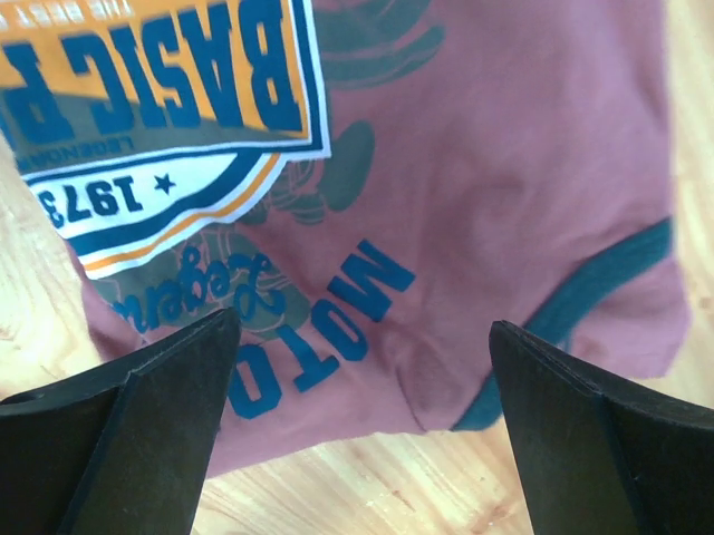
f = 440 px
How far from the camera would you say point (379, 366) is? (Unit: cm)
approx. 19 centimetres
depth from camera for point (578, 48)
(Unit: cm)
approx. 18 centimetres
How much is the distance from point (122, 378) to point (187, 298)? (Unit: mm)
approx. 82 millimetres
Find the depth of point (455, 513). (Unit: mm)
approx. 255 millimetres
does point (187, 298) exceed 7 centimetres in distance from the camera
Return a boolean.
true
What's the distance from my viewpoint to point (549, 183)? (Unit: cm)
approx. 20 centimetres
